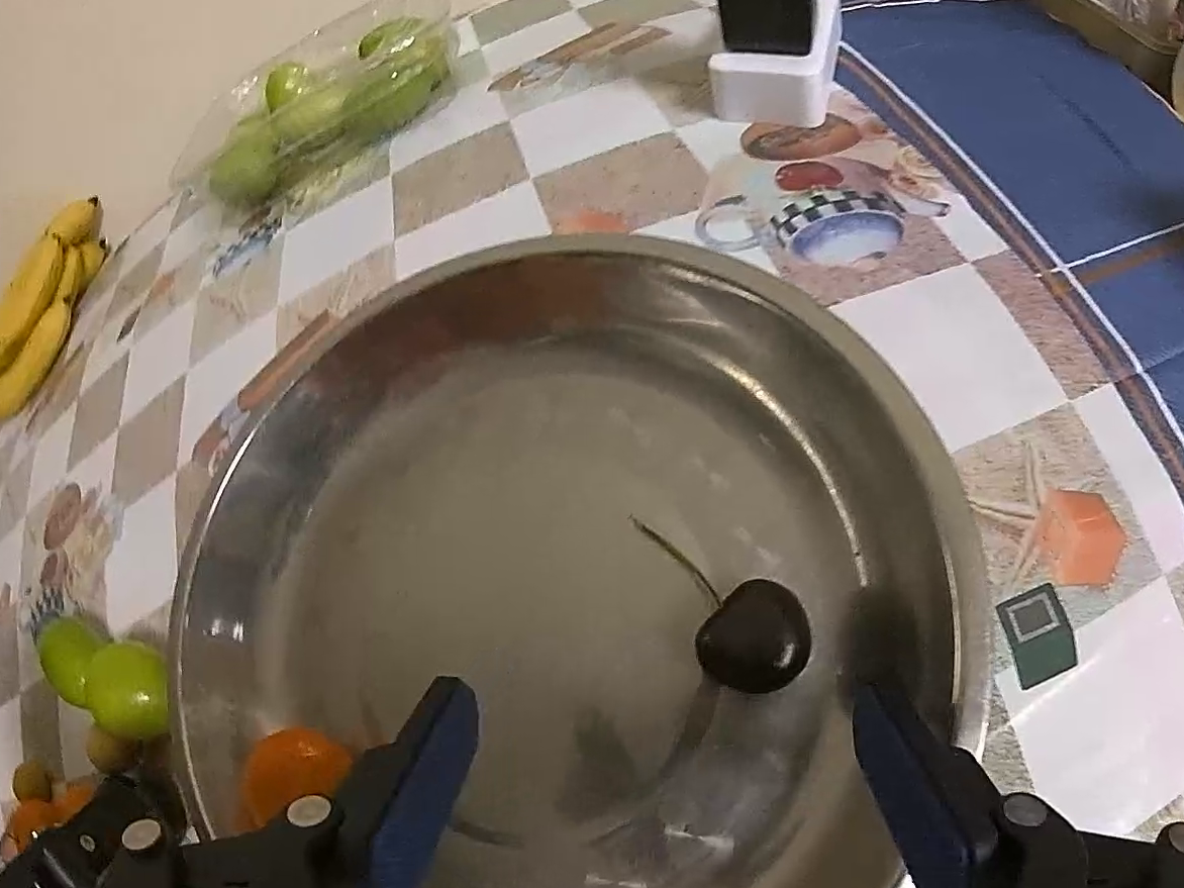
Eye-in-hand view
gripper aperture needed for the dark cherry?
(A) 8 millimeters (B) 15 millimeters (C) 5 millimeters (D) 28 millimeters

D

Report the depth value at the orange.
(A) 139 millimeters (B) 75 millimeters

A

What is the Euclidean distance between the steel bowl at pixel (381, 475) and the white block at pixel (770, 88)?
(A) 216 millimeters (B) 63 millimeters (C) 117 millimeters (D) 400 millimeters

A

